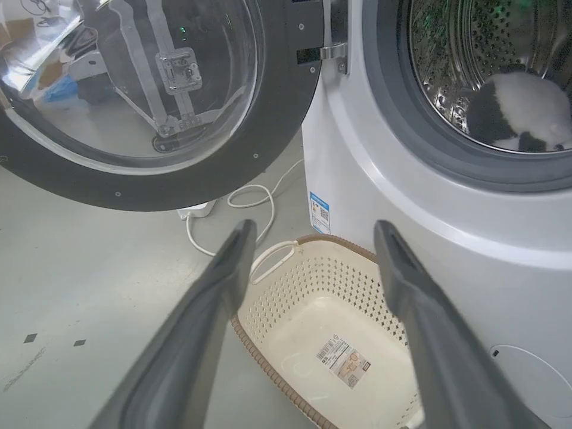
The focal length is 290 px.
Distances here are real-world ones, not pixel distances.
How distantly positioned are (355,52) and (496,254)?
1.067ft

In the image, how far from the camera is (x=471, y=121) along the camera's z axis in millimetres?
485

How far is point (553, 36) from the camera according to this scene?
46.2 cm

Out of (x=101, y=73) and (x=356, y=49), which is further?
(x=356, y=49)

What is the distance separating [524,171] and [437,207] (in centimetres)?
12.3

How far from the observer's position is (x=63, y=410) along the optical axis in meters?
0.505

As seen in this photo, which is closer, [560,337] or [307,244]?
[560,337]

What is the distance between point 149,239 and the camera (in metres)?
0.835

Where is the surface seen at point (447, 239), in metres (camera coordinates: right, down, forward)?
(0.217, 0.033, 0.378)

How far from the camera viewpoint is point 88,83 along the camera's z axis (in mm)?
335

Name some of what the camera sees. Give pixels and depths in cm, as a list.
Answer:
- door [262, 149]: 45.8 cm

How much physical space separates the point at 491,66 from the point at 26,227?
135.7cm

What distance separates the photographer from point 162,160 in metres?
0.396

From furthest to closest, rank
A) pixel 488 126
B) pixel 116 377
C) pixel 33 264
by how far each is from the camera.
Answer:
pixel 33 264
pixel 116 377
pixel 488 126

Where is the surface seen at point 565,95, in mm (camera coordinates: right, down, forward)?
(444, -190, 414)

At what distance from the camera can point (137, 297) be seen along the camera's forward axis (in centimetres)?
68.2

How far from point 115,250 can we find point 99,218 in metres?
0.198

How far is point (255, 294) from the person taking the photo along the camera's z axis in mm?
493
